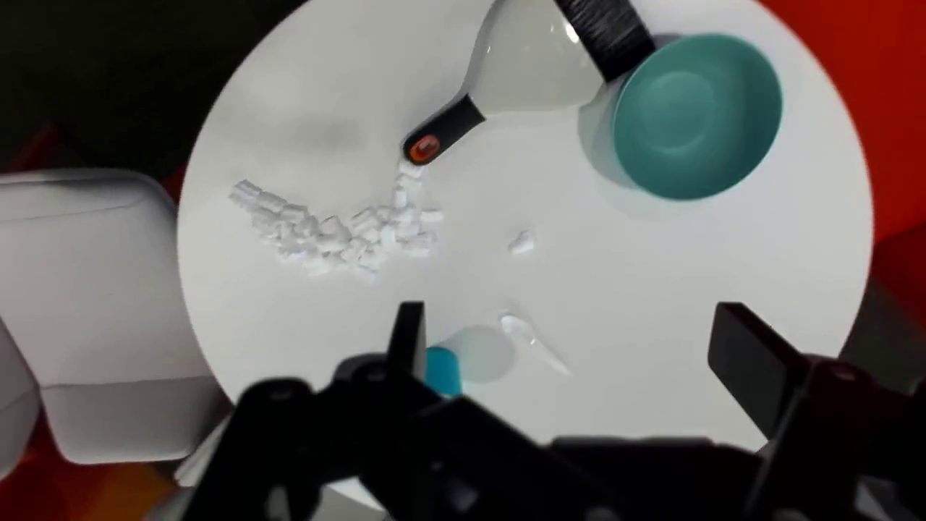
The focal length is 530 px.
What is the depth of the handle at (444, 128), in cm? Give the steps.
True span ≈ 9.9 cm
Endpoints: (406, 158), (475, 105)
Span in pixels = sqrt((475 - 406)^2 + (158 - 105)^2) = 87 px
Depth = focal length * true span / span in pixels = 530 * 9.9 / 87 = 60.3 cm
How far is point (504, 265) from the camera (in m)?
0.69
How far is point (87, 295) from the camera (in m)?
1.05
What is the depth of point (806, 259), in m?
0.70
